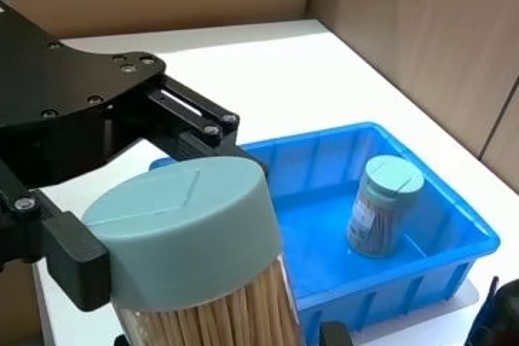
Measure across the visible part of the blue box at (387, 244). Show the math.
Real size ≈ 17.9 cm
Endpoints: (349, 126), (409, 310)
Apparent size = √((409 - 349)² + (310 - 126)²) = 194 px
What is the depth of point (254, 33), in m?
0.83
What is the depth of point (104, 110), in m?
0.18
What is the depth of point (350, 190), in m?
0.57
